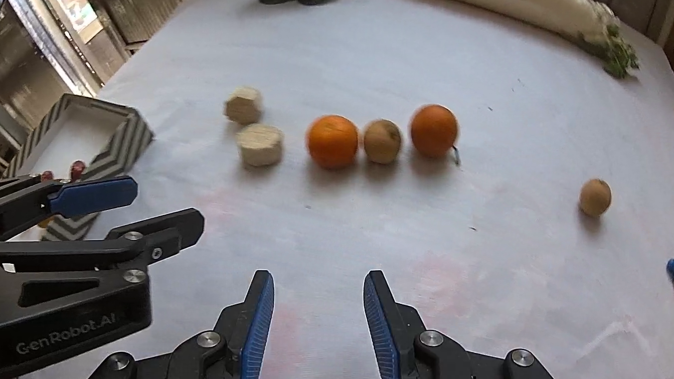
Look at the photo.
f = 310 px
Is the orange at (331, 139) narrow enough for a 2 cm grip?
No
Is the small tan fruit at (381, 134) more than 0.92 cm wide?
Yes
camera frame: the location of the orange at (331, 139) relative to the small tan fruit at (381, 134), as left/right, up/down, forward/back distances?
Left by 2.9 cm, down by 0.3 cm and forward by 0.4 cm
